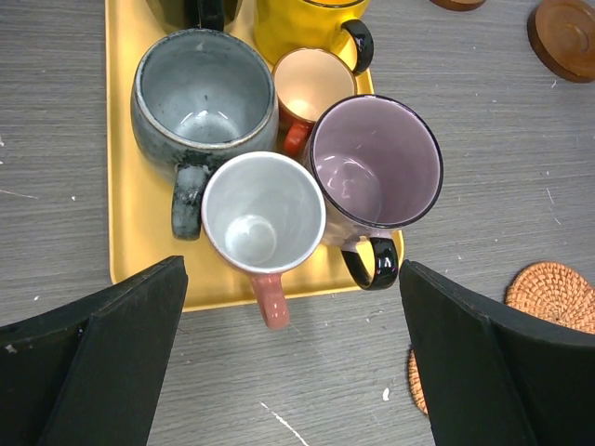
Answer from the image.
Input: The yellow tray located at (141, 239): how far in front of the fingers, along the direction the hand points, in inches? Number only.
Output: 3.0
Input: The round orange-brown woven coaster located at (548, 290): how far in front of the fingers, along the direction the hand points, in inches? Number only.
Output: 3.2
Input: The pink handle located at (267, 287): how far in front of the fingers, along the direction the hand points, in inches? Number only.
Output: 0.8
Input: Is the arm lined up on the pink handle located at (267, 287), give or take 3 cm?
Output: No
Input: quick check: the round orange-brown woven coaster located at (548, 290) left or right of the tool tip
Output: right
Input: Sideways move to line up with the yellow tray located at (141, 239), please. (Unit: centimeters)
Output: 11.1 left
